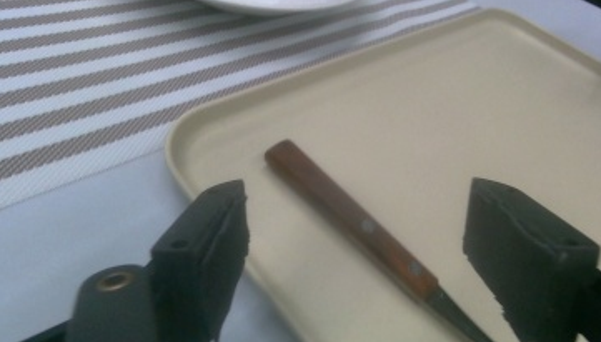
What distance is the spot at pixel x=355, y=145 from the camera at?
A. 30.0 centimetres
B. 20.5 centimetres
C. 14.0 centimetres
B. 20.5 centimetres
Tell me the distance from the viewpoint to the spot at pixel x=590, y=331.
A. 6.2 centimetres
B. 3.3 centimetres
A. 6.2 centimetres
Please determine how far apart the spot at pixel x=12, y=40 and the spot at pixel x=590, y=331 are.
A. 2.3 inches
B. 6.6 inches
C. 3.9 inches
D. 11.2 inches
D. 11.2 inches
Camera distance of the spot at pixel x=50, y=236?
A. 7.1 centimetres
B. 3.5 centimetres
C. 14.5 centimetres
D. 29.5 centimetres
C. 14.5 centimetres
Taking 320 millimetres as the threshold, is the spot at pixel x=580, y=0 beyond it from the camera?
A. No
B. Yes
B. Yes
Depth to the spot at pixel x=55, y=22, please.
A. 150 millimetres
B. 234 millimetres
B. 234 millimetres
